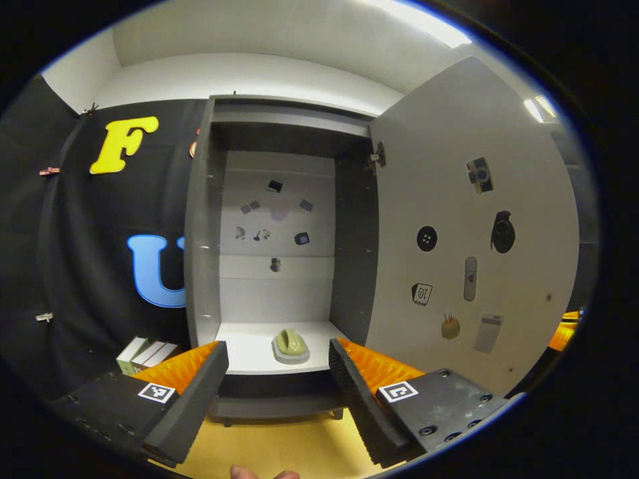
Point (330, 129) and point (168, 173): how much farther off is the second one? Round it.

About 17 cm further away.

Between point (205, 116) and point (290, 184), which is nearer the lens?

Point (205, 116), by the look of it.

What's the distance from my viewpoint to point (120, 183)? Round it.

Looks like 51 cm.

Could you tell me how far apart point (327, 302) and point (290, 184) really are? Round it.

46 cm

Estimate, in the real 3D scene, the distance from point (330, 129) to point (120, 183). Round it.

~76 cm

Give me the range from the camera to point (343, 155). Round it.

64 cm, roughly.

How far does point (327, 302) lie from the point of view of this shot? Round it.

Point (327, 302) sits about 69 cm away.

